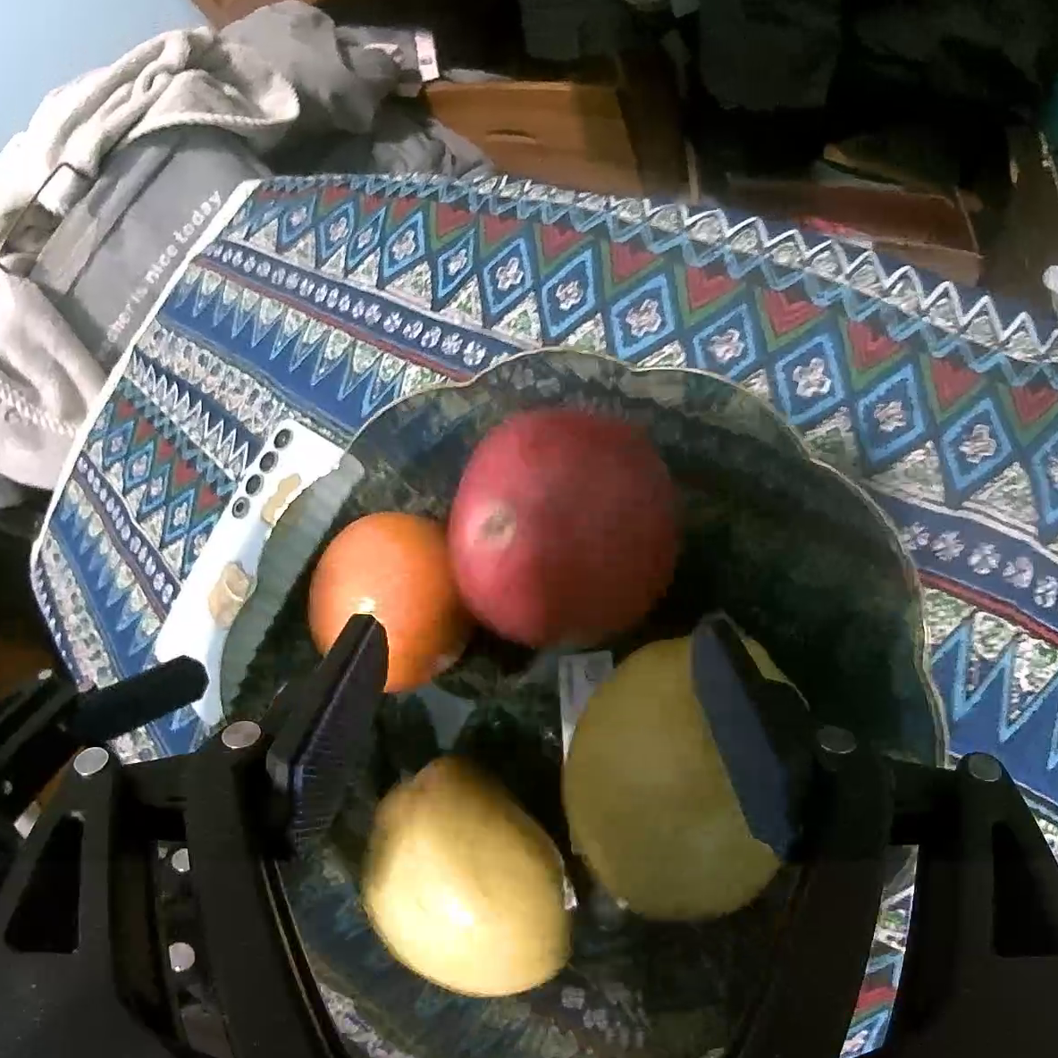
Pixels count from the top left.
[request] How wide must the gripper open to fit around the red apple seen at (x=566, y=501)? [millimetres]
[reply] 66
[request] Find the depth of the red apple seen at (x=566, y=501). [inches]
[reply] 5.7
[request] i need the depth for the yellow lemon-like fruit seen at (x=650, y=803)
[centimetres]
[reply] 11.4
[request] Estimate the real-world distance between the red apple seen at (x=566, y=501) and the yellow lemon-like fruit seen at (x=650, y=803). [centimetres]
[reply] 8.0
